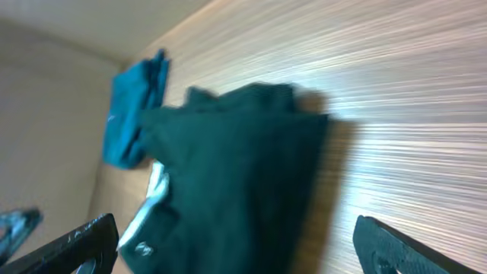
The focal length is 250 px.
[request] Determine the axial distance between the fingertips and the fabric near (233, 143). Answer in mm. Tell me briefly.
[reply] Still 115 millimetres.
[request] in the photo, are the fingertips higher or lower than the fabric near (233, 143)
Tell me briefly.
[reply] The fingertips are lower in the photo.
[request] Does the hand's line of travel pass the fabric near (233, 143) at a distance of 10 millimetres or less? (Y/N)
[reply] N
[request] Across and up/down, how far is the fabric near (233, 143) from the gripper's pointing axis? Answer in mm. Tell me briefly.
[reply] Move 7 millimetres to the left and 21 millimetres down.
